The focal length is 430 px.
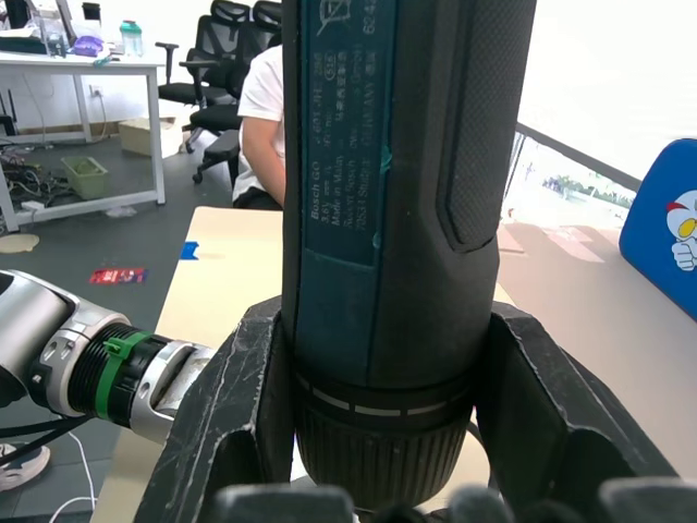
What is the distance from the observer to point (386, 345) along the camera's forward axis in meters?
0.066

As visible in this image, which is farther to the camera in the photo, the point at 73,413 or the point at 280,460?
the point at 73,413

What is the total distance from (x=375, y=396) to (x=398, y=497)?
26 millimetres

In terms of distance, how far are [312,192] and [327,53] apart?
1.9cm

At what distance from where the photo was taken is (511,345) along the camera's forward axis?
70mm

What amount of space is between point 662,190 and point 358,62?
2.330ft

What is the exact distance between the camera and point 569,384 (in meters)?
0.062

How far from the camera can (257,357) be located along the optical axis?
66mm

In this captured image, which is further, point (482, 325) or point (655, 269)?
point (655, 269)

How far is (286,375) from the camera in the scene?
76mm

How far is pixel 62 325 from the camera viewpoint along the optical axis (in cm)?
25.9

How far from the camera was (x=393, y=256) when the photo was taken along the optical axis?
0.061 meters

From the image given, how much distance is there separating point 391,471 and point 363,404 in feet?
0.054

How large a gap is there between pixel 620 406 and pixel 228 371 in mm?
57

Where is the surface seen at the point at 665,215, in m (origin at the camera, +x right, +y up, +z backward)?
(0.439, 0.057, -0.591)

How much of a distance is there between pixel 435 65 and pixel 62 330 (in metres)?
0.277

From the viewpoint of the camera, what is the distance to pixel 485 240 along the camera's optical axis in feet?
0.214

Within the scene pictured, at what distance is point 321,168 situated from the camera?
6.1cm

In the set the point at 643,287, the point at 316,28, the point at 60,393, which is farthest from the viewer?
the point at 643,287

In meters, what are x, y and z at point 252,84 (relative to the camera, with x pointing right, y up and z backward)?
(-0.273, 0.482, -1.197)

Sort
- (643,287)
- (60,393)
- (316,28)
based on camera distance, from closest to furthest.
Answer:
(316,28), (60,393), (643,287)

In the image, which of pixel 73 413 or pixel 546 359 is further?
pixel 73 413

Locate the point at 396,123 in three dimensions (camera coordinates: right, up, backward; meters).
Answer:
(0.006, 0.017, -0.056)
